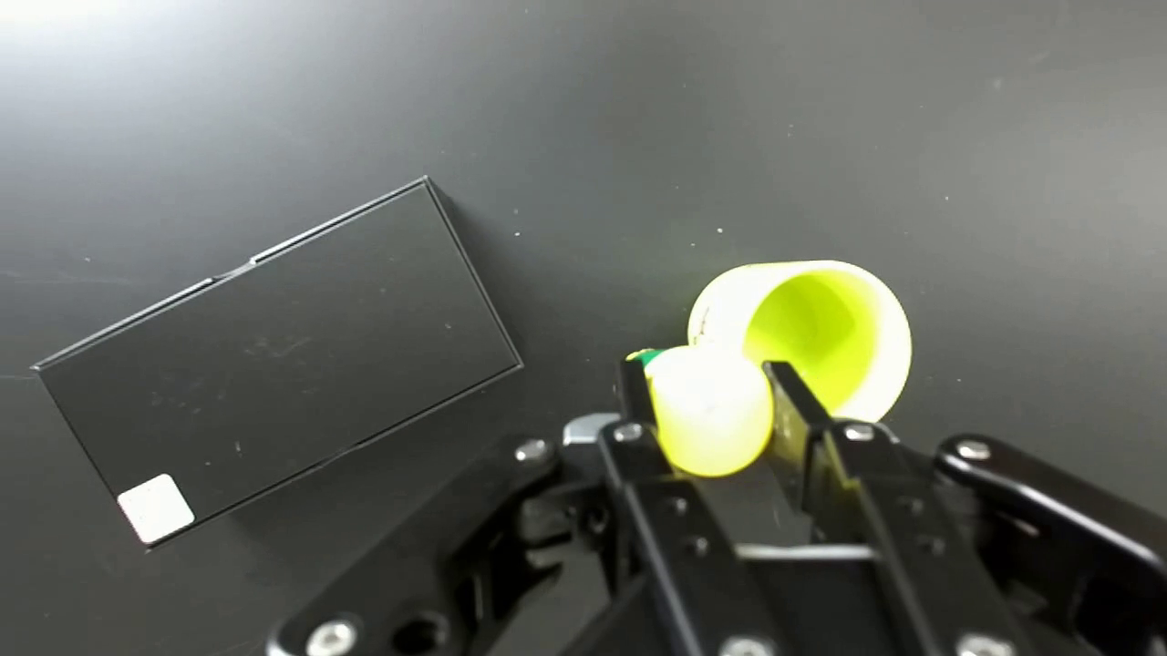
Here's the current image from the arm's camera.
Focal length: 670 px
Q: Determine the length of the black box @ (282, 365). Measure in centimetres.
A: It measures roughly 19.7 centimetres.
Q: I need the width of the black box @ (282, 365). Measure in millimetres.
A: Something like 99 millimetres.
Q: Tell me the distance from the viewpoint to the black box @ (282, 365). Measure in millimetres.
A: 313 millimetres or so.
